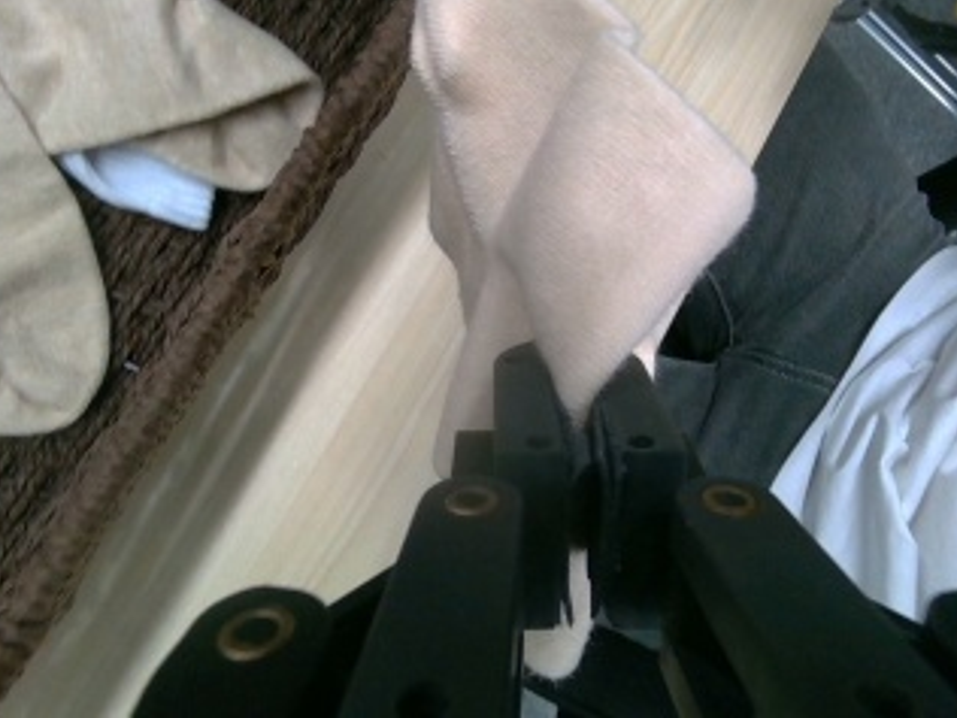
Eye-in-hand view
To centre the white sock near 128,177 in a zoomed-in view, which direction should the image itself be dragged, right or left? Right.
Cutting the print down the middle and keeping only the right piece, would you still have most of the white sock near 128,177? No.
